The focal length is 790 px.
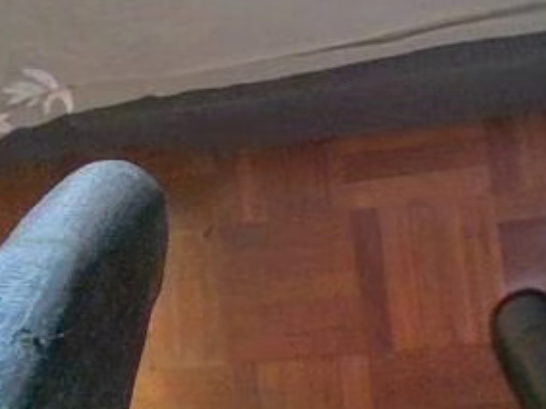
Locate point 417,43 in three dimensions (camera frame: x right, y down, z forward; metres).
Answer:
(0.077, -0.087, 0.408)

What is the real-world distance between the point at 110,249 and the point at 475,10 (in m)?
0.329

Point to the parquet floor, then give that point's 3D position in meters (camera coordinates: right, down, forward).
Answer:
(361, 350), at (0.080, 0.131, 0.703)

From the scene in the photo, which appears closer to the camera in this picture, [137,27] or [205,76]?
[137,27]

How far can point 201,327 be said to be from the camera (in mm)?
746

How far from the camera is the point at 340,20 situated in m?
0.375

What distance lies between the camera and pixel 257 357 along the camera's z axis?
73.1 cm

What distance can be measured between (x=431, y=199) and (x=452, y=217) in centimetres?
2.4

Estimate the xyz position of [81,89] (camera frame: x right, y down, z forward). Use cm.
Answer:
(-10.8, -6.6, 44.9)

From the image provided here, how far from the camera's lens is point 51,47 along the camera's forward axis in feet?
1.286

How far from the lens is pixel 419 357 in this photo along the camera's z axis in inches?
27.09

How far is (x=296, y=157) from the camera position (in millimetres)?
720

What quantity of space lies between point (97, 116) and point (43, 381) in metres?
0.451

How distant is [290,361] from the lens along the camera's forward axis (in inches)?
28.41

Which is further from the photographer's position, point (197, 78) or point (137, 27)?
point (197, 78)

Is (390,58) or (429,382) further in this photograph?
(429,382)

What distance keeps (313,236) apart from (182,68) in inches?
12.64

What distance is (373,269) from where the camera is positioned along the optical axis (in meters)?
0.700
